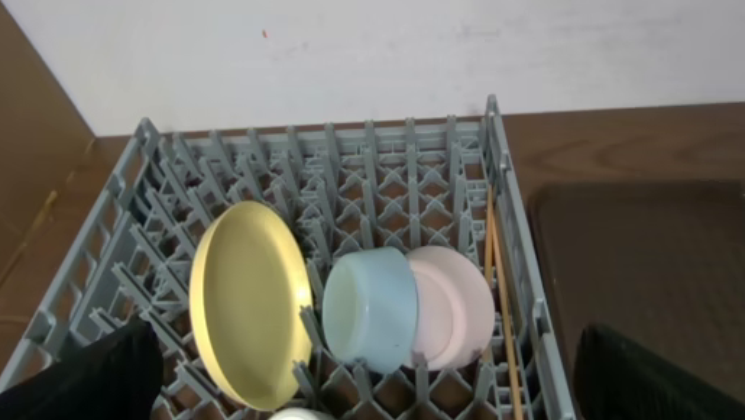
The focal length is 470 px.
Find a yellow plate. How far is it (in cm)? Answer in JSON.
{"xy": [249, 281], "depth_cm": 44.6}
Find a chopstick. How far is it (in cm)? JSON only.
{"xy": [491, 213], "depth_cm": 57.3}
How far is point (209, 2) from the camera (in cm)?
62.7
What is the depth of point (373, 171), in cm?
64.5
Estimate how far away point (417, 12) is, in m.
0.621
